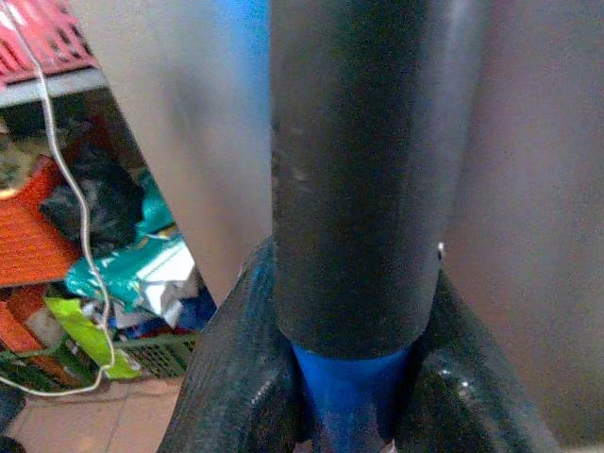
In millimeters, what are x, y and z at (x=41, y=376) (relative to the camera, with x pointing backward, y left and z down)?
(-987, 674, 402)

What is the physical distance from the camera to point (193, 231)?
38.8 centimetres

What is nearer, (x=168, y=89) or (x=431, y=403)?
(x=431, y=403)

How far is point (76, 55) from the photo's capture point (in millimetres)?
521

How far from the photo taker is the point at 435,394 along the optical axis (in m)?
0.06

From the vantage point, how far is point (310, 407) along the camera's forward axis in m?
0.07

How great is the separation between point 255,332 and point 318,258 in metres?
0.02

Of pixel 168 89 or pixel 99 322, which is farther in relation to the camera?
pixel 99 322

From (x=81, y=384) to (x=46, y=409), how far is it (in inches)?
6.16

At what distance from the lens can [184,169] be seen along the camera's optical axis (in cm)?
34.2

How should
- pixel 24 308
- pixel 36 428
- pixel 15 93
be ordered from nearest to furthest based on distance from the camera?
pixel 15 93
pixel 24 308
pixel 36 428

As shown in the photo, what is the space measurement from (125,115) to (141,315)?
0.66 metres

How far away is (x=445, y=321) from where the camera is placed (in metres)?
0.06

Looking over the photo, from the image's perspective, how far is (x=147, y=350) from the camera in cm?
90.6

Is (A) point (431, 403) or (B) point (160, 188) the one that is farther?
(B) point (160, 188)

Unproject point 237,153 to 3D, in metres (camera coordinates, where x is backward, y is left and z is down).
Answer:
(-0.331, 0.055, -0.059)

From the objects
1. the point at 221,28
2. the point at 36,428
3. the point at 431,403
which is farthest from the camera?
the point at 36,428

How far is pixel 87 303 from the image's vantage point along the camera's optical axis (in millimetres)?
867

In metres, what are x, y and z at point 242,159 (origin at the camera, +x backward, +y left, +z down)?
(-0.335, 0.052, -0.055)

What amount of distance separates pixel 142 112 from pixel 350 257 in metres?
0.30

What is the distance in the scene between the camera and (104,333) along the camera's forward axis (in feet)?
2.98

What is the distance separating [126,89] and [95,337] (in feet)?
2.67

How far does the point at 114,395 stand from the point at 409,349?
1202mm
